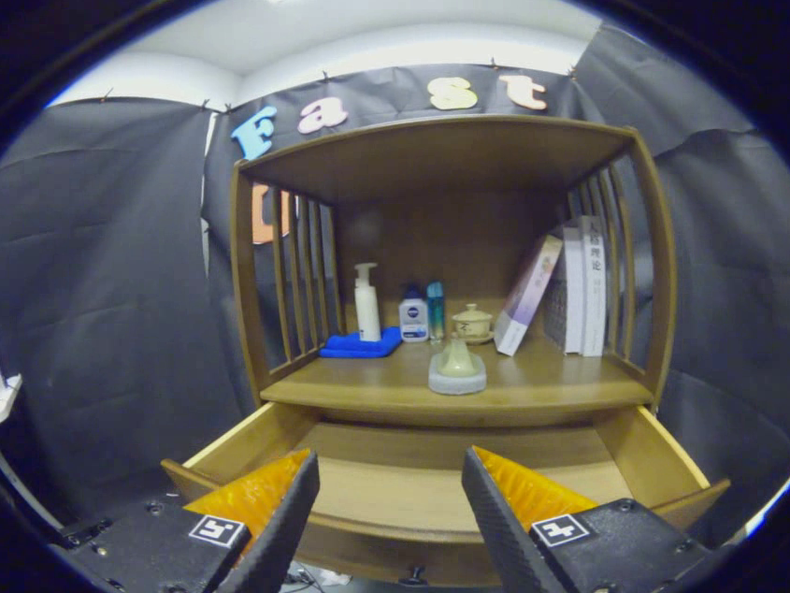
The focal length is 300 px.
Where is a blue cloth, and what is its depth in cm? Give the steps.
Location: (343, 346)
Edge pixels: (319, 352), (401, 339)
Size in the image = √((401 − 319)² + (352 − 339)²) = 83 px
Actual size ≈ 16.9 cm
Distance from the camera = focal length × actual size / size in the image = 300 × 16.9 / 83 = 61.1 cm
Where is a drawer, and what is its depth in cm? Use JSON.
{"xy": [389, 468], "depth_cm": 38.8}
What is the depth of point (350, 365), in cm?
52.6
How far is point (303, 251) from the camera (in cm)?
55.3
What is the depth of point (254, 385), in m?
0.404
